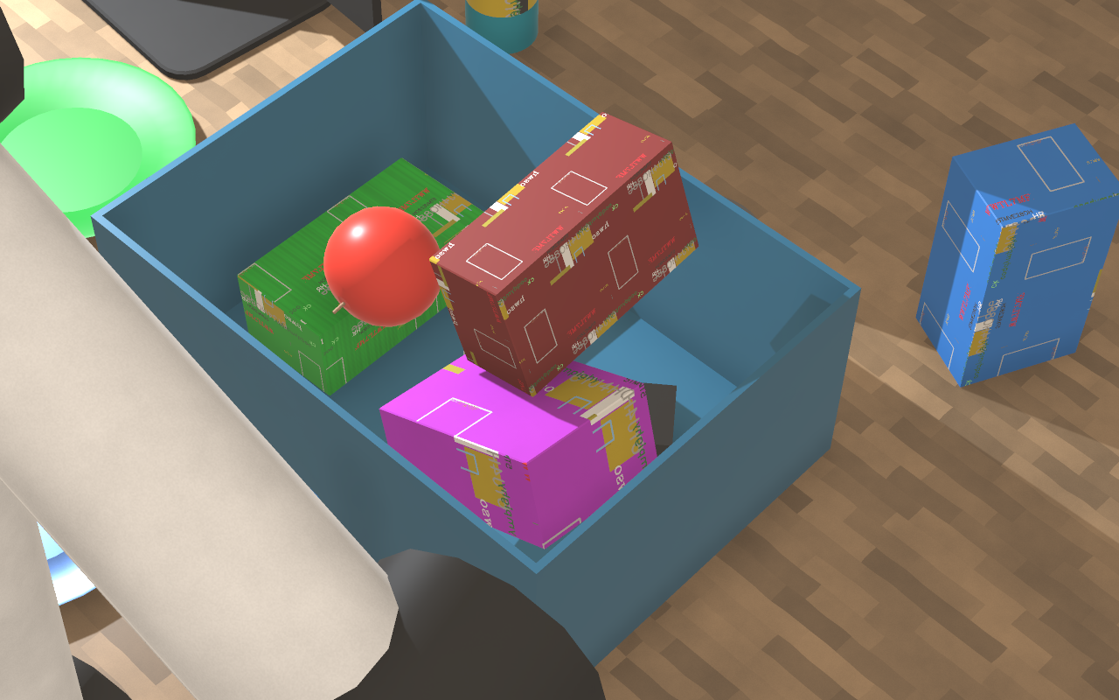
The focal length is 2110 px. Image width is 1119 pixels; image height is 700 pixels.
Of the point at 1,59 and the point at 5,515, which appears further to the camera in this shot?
the point at 5,515

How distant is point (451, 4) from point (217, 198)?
0.386 metres

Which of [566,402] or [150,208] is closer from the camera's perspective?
[566,402]

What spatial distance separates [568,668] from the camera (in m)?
0.683

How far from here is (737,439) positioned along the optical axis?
52.07 inches

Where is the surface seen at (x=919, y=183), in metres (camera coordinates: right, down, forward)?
(0.280, -0.129, 1.636)

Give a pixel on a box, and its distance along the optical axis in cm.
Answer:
(566, 252), 129.6 cm

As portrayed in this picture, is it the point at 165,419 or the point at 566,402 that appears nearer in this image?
the point at 165,419

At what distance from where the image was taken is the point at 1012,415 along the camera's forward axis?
4.897 ft

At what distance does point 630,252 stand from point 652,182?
0.047 metres

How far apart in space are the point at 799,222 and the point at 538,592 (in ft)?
1.632

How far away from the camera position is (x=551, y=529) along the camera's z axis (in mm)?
1288

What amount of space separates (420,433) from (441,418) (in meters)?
0.017

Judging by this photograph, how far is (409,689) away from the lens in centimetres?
65.7

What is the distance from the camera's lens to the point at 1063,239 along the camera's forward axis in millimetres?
1413

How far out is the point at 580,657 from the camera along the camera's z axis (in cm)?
68.7

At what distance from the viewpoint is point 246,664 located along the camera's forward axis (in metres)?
0.660

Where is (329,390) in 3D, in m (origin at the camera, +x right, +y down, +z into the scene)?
(-0.162, 0.029, 1.479)
